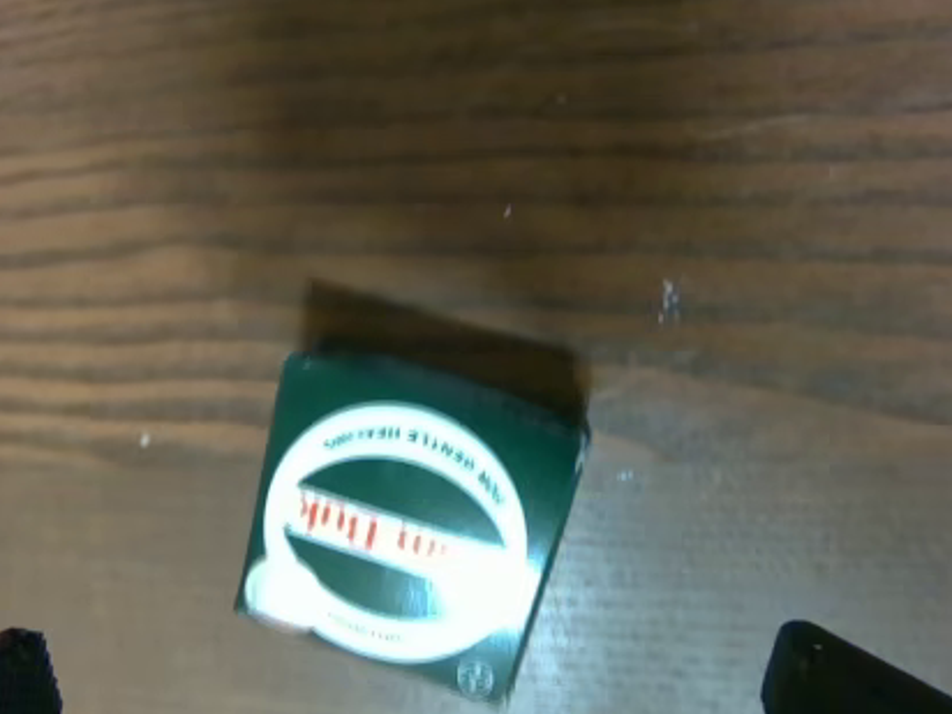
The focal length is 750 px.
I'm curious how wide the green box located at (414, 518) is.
roughly 6.2 cm

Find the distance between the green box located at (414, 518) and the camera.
roughly 15.5 cm

